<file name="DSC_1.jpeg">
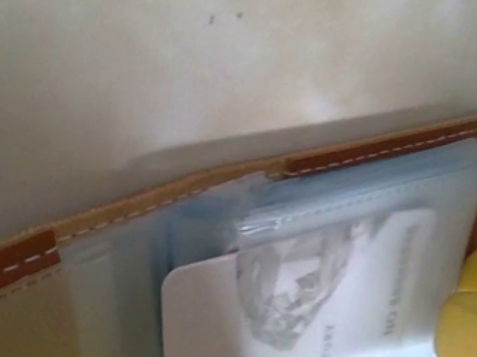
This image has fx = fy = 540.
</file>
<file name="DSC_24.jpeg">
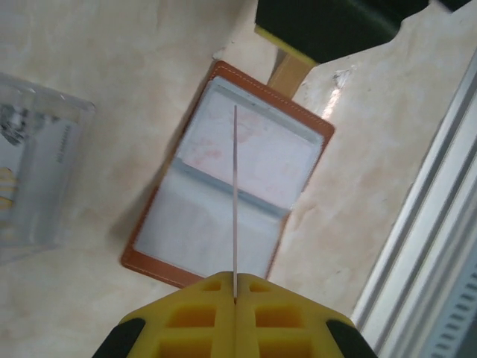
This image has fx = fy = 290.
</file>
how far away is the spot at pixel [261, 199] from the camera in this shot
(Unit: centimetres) 21.7 cm.
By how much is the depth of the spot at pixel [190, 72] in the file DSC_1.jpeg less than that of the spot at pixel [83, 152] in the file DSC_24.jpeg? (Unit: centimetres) 11.8 cm.
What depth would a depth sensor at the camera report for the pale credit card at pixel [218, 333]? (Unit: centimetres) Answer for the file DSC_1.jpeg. 8.8 cm.
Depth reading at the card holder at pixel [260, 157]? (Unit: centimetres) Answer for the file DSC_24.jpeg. 21.3 cm.
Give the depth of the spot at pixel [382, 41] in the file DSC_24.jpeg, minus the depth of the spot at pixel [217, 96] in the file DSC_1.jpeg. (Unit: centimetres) 2.6 cm.
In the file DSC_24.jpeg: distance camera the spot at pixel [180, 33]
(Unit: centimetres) 20.2 cm.
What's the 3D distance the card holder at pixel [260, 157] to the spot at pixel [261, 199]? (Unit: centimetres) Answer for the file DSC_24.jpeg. 3.2 cm.
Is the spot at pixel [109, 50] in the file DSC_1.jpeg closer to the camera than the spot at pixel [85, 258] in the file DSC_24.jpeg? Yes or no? Yes.
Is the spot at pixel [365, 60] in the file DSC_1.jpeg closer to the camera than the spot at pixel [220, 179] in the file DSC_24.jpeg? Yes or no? Yes.
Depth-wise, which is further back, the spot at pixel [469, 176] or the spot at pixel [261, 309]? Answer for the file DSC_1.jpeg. The spot at pixel [469, 176].
